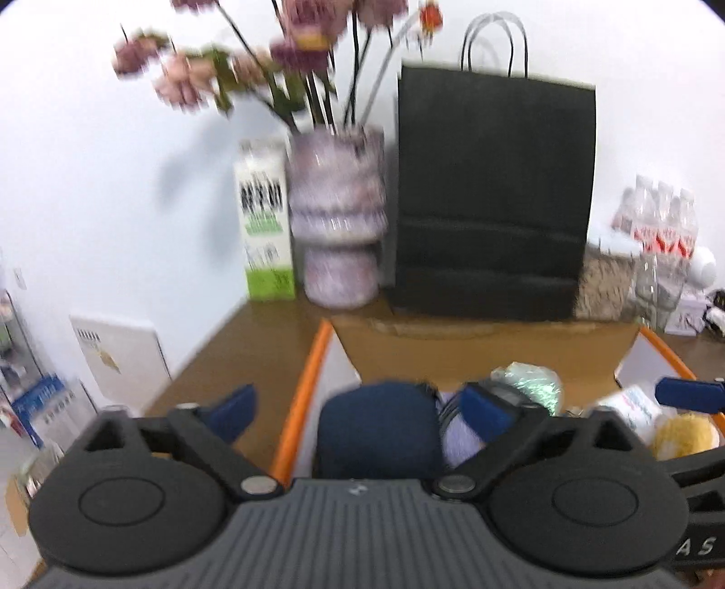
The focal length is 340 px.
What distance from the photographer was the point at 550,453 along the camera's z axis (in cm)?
7.9

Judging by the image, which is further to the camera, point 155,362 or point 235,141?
point 155,362

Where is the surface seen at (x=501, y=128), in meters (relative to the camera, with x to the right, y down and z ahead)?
(0.171, -0.210, 0.344)

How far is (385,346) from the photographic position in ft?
0.989

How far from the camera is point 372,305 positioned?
483mm

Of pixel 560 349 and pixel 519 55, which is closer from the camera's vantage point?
pixel 560 349

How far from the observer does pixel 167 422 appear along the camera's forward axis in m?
0.082

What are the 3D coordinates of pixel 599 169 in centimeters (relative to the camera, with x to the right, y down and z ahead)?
(39.4, -21.9, 42.1)

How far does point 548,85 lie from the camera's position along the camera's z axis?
0.991ft

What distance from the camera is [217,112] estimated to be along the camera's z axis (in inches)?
19.26

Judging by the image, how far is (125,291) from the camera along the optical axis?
0.699 metres

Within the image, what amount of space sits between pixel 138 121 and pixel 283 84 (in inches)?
15.32

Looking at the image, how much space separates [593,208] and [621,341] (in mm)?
292

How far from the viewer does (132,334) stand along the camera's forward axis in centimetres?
74.6

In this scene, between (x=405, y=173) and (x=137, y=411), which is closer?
(x=405, y=173)

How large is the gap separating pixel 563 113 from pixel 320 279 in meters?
0.397

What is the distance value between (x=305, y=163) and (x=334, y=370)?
26.5 cm

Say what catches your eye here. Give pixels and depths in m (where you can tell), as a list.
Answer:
- navy pouch (378,428)
- orange-edged box (298,399): 0.203 m
